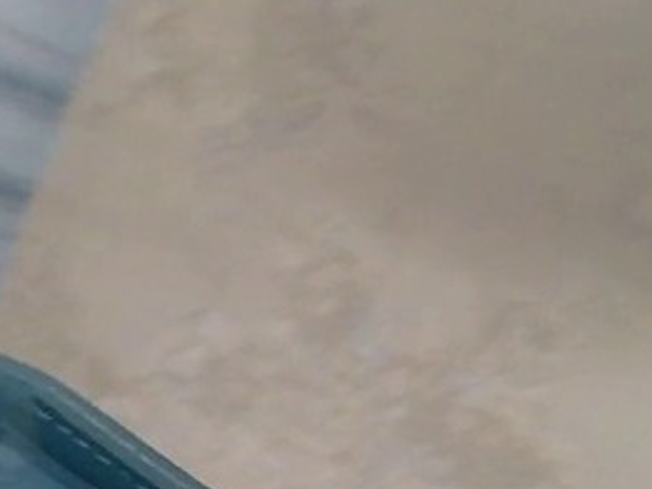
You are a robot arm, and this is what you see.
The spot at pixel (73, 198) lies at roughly 62 centimeters from the camera.
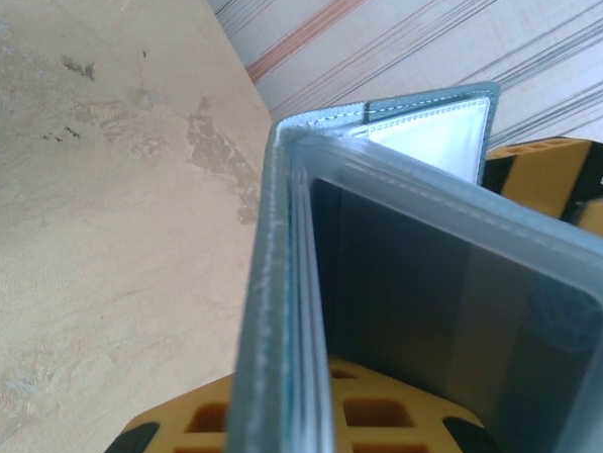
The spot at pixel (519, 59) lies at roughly 56 centimeters from the camera.
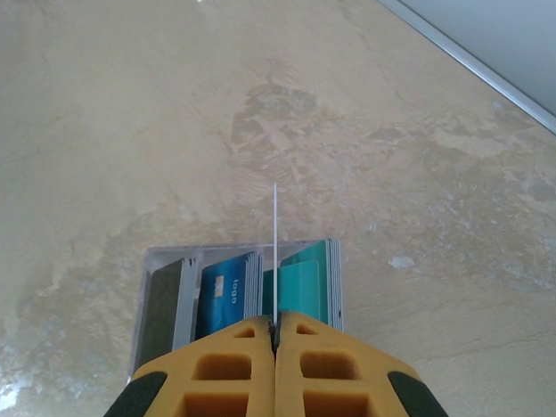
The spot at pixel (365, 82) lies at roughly 29 centimeters from the camera.
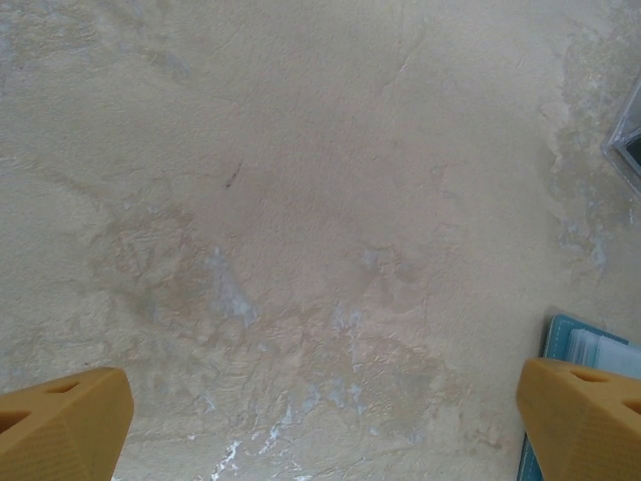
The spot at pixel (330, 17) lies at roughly 20 centimeters from the camera.
